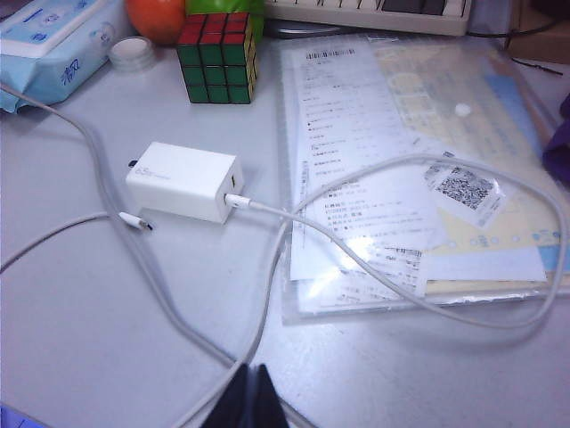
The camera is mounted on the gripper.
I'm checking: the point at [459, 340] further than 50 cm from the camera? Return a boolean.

False

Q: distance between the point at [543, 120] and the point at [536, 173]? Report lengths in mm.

Around 70 mm.

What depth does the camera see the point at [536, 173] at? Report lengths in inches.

Maybe 11.3 in.

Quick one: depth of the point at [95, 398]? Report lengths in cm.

It's about 21.6 cm away.

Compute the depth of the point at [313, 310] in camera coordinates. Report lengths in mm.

Close to 238 mm.

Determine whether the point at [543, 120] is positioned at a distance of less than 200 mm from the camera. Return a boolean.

False

